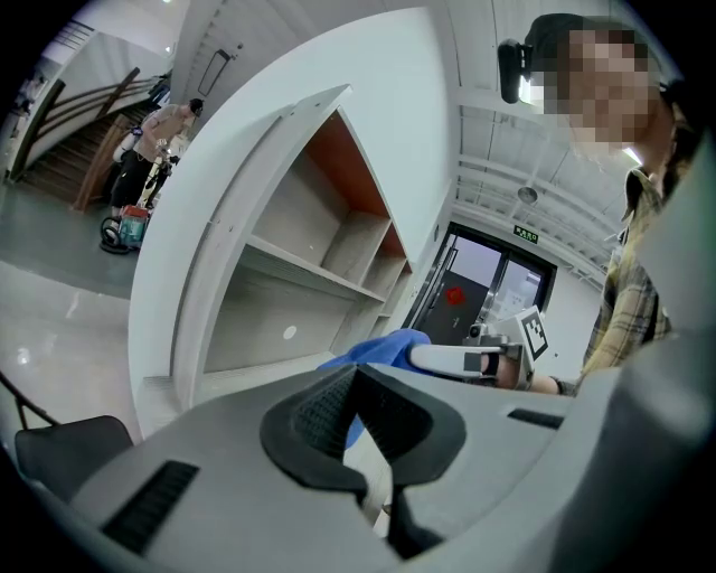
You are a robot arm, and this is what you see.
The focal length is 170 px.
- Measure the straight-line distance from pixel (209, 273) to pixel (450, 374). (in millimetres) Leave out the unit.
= 299
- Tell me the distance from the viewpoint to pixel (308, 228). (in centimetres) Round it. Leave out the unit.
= 40
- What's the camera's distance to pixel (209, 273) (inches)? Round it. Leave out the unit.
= 7
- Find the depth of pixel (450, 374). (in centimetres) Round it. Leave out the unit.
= 14
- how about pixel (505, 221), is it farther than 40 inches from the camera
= yes
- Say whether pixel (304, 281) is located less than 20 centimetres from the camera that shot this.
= no
